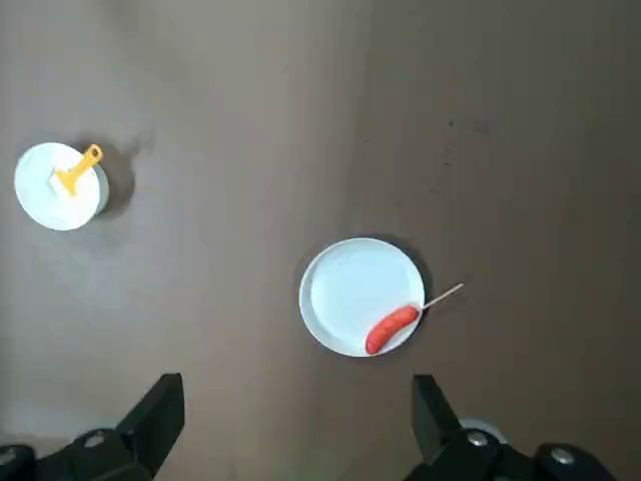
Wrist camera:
Whether the plate at column 351, row 287 is to the gripper's right. Format: JSON -> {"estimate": true}
The plate at column 351, row 287: still ahead of the fingertips after they advance 90 cm in the direction they face? Format: JSON -> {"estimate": false}
